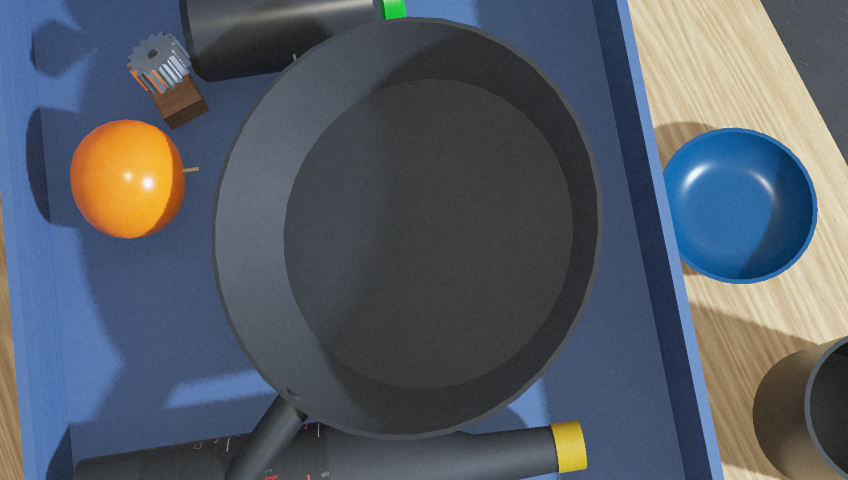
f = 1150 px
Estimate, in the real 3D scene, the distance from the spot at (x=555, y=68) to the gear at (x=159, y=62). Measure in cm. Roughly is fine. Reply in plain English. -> The estimated distance from the gear at (x=159, y=62) to the spot at (x=555, y=68) is 27 cm.
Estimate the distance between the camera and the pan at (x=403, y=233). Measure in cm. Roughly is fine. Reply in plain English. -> From the lens, the pan at (x=403, y=233) is about 69 cm away.
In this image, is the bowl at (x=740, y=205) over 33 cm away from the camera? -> Yes
